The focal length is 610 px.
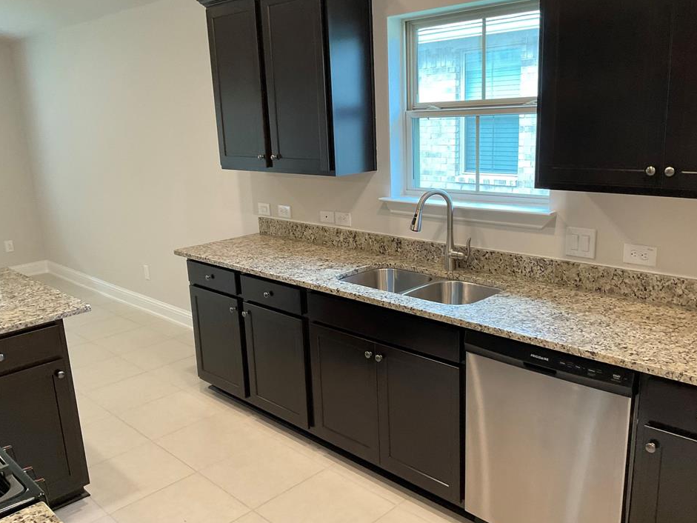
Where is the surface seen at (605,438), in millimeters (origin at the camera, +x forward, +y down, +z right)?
(1913, 555, 808)

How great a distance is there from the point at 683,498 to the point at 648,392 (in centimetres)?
32

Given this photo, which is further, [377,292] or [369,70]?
[369,70]

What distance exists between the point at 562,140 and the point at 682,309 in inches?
30.4

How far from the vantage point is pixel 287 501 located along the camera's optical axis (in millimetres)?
2643

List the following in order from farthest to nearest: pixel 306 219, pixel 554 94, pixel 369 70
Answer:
pixel 306 219
pixel 369 70
pixel 554 94

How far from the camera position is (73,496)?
269 centimetres

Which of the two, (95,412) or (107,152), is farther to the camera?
(107,152)

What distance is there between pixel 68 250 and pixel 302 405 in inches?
169

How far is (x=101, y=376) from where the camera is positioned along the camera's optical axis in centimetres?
403

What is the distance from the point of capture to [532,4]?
253 centimetres

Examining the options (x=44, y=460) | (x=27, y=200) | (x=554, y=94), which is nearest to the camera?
(x=554, y=94)

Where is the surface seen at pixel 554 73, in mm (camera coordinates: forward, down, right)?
(2059, -631, 692)

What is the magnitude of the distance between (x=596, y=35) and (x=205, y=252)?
228cm

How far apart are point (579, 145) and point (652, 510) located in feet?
3.86

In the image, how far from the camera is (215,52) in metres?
3.41

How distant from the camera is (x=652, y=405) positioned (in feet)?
5.88

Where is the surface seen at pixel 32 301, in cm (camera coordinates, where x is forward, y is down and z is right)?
(256, 17, -132)

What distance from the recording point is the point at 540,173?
7.18 ft

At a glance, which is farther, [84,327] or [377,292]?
[84,327]

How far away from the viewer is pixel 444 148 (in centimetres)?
303

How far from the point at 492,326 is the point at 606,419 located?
1.50 feet

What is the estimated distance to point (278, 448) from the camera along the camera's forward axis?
3.06 m
